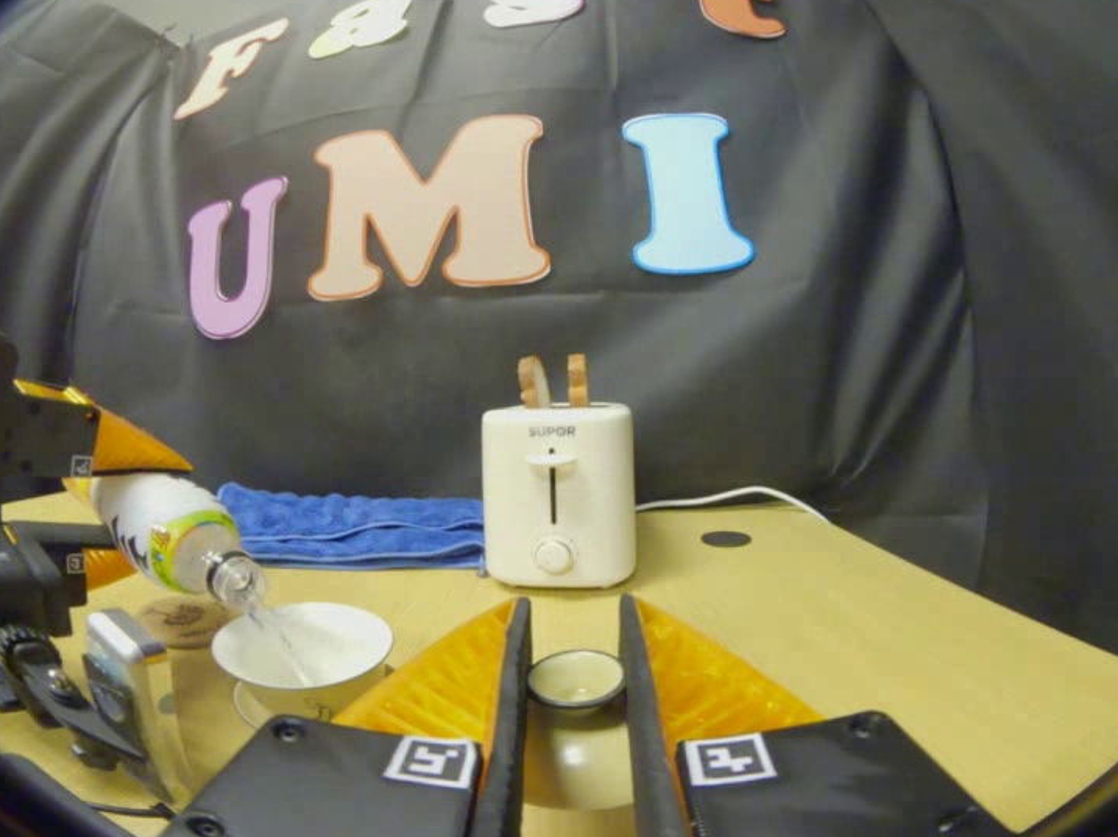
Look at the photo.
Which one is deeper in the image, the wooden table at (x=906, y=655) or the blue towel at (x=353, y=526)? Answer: blue towel
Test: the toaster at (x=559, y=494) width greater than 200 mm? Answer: No
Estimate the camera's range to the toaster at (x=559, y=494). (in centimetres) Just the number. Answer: 41.9
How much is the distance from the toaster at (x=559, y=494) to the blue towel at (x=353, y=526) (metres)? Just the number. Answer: 0.271
